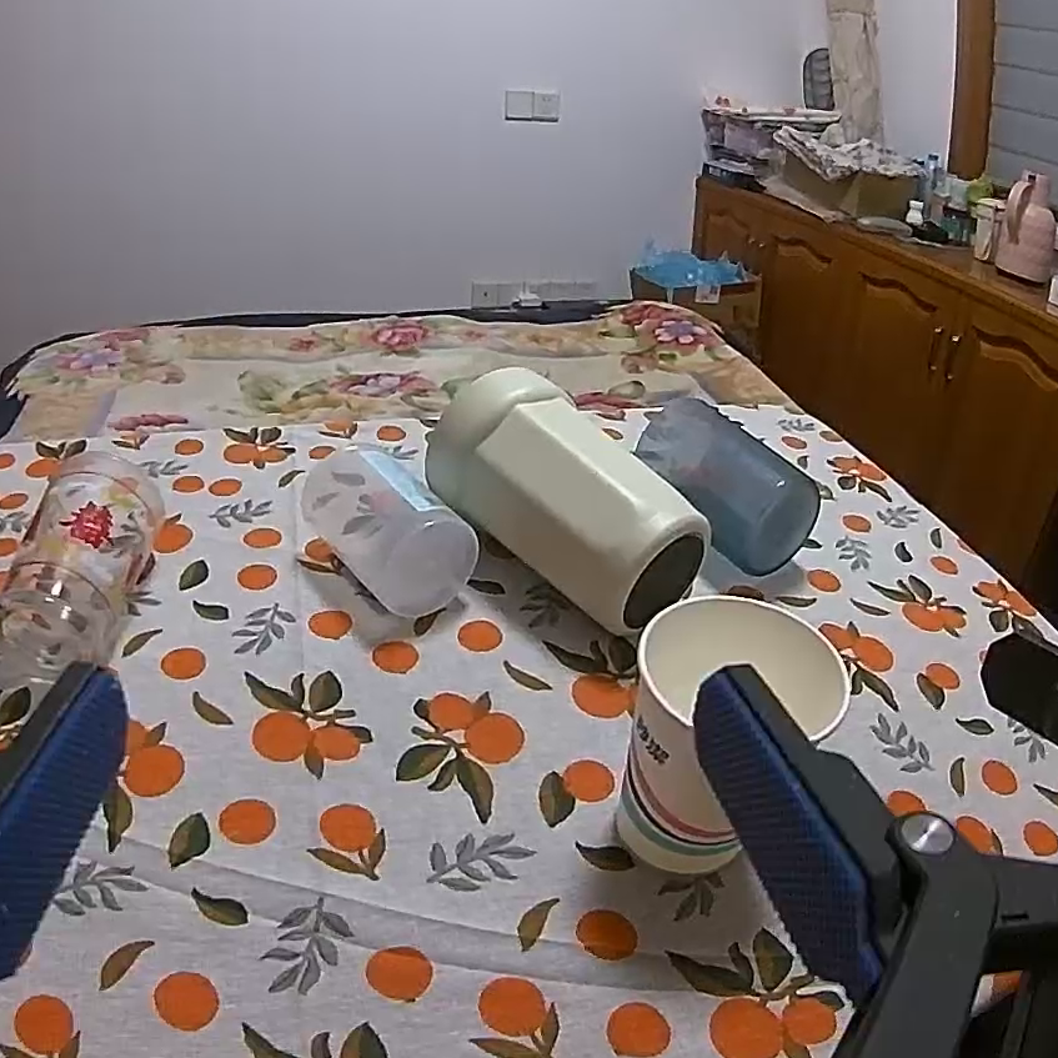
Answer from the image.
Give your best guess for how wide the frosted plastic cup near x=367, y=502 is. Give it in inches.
about 2.1 in

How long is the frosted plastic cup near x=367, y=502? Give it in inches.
about 3.8 in

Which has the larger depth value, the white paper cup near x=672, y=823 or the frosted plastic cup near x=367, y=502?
the frosted plastic cup

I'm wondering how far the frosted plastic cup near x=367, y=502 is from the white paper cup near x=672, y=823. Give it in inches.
about 8.0 in

